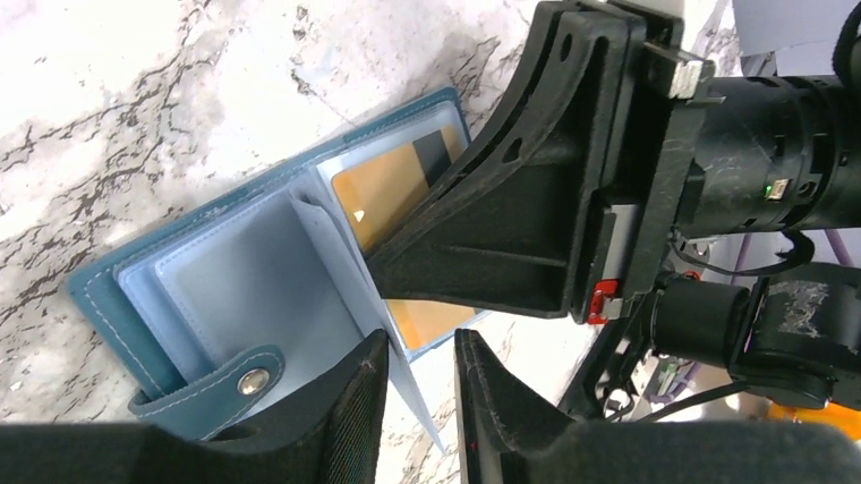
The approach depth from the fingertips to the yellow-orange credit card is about 0.071m.
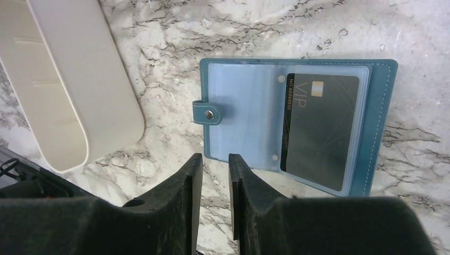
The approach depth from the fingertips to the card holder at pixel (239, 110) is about 0.067m.
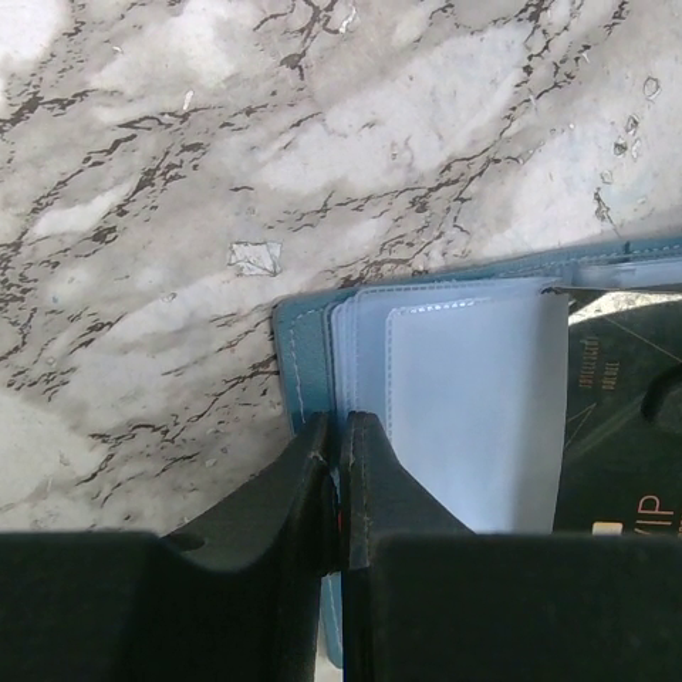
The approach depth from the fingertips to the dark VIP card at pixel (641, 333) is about 0.022m.
